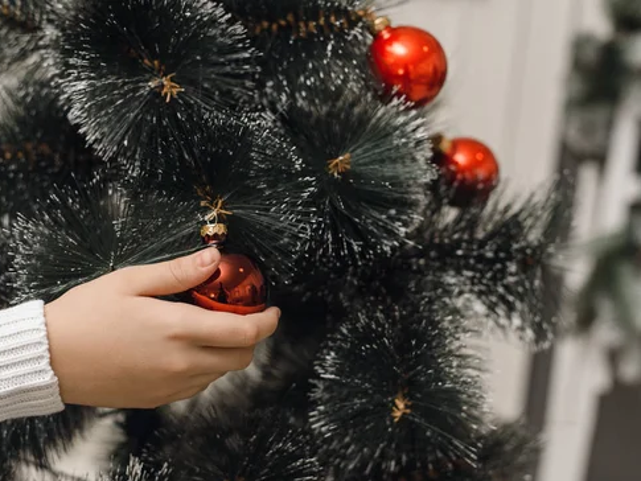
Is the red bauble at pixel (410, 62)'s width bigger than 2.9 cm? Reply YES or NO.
YES
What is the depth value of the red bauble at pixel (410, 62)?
0.726 m
